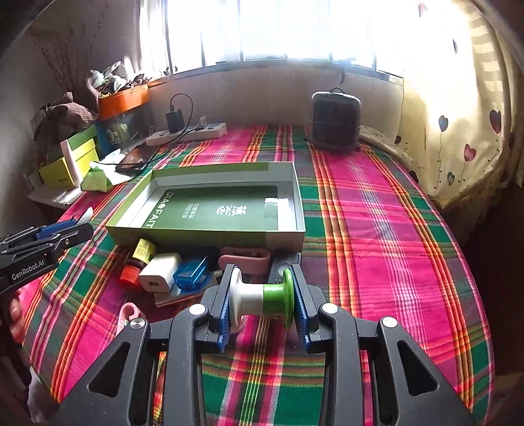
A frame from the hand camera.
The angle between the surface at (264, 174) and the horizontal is 86°.
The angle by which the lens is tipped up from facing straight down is 50°.
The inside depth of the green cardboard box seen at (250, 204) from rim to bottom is 1.3 inches.
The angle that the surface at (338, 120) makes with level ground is 83°.
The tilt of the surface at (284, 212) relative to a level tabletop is 1°.
